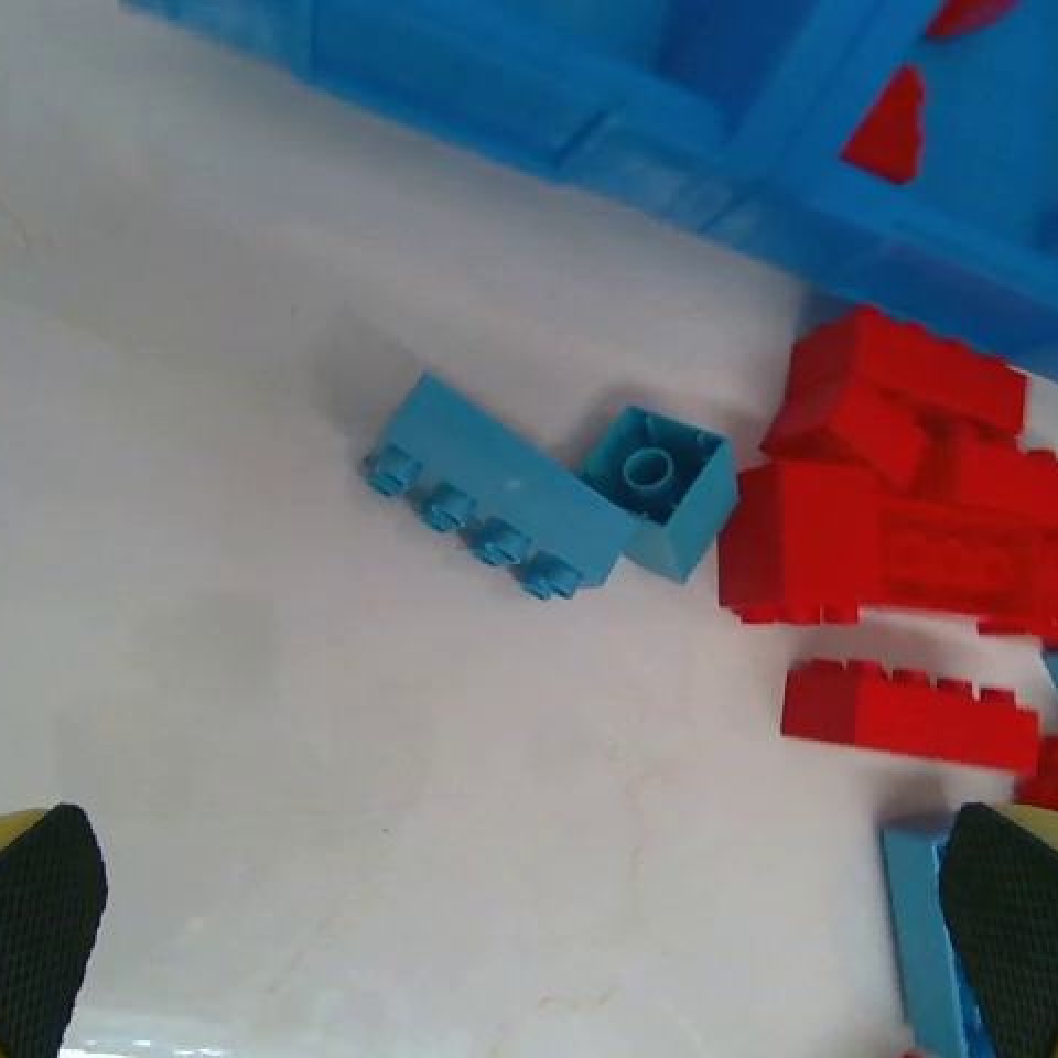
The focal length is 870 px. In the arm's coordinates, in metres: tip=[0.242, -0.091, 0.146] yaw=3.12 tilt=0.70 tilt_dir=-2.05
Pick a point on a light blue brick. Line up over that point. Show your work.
Light blue brick: at (481, 483)
Spot straight below the gripper: (336, 753)
Offset right in the image ≈ 0.028 m
Offset up in the image ≈ 0.062 m
Image right, in the arm's axes = (cos(yaw), sin(yaw)) = (cos(3.12), sin(3.12)) = (-1.000, 0.022)
Image up, in the arm's axes = (-sin(yaw), cos(yaw)) = (-0.022, -1.000)
Move = offset right × image right + offset up × image up = 0.028 × (-1.000, 0.022) + 0.062 × (-0.022, -1.000) = (-0.029, -0.061) m
New position = tip + move = (0.242, -0.091) + (-0.029, -0.061) = (0.213, -0.152) m
Length of the move = √((-0.029)² + (-0.061)²) = 0.068 m
Already lined up (within 0.02 m)? 0.068 ≥ 0.02, so no
